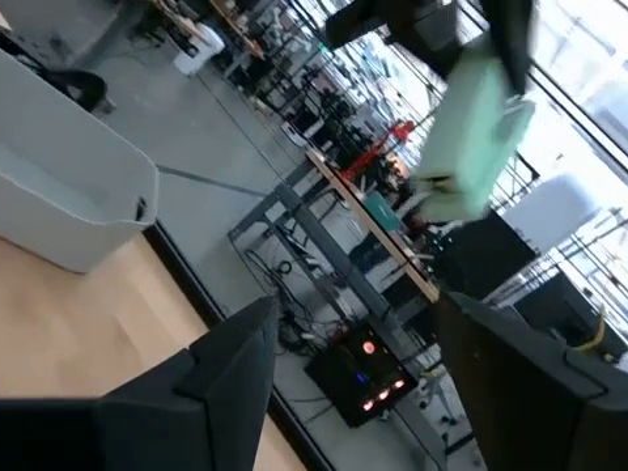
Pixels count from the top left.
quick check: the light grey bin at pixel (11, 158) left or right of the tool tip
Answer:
Left for the light grey bin at pixel (11, 158).
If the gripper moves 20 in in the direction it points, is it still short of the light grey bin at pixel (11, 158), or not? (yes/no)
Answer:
no
